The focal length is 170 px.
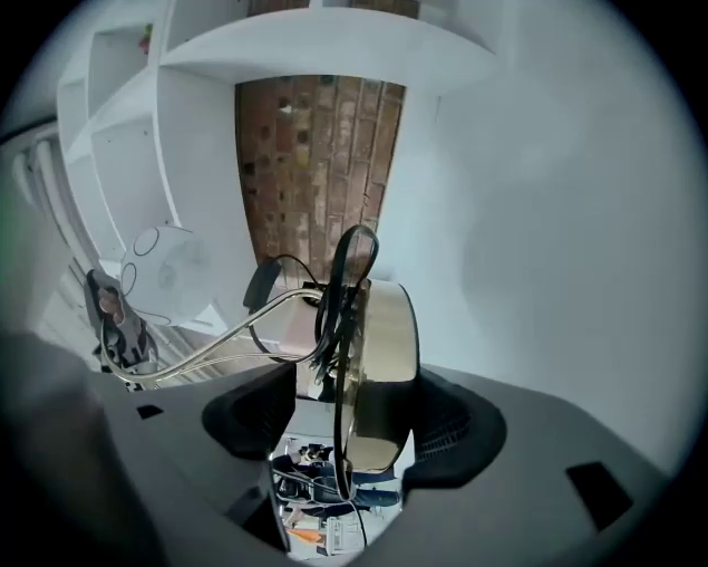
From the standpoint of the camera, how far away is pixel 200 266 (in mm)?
299

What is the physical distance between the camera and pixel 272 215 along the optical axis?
53.1 cm

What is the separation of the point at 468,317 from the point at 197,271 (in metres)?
0.536

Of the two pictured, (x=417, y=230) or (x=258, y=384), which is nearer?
(x=258, y=384)

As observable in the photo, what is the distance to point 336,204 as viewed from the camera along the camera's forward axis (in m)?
0.517

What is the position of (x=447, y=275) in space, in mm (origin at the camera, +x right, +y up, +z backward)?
(174, 15, -289)

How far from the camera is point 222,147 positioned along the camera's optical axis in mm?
273

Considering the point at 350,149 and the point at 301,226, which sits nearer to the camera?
the point at 350,149

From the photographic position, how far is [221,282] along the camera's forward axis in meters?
0.385

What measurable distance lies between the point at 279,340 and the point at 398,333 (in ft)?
1.666

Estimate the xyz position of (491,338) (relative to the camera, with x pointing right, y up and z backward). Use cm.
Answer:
(18.2, -7.4, -18.3)

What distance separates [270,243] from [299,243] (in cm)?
11.8

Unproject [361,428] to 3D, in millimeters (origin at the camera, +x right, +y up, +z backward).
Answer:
(5, -85, -82)

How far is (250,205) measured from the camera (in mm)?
501

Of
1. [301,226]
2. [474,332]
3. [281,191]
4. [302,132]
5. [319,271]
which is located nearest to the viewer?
[474,332]

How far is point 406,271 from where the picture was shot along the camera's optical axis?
461 millimetres

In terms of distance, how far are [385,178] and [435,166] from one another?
0.177 meters

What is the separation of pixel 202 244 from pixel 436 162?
22.16 inches

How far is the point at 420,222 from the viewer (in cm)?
39.1

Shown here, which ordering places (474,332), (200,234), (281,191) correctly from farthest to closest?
(281,191) > (200,234) > (474,332)

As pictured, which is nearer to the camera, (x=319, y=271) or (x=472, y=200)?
(x=472, y=200)

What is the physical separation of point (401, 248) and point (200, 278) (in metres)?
0.542

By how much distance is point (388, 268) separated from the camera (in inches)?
22.64
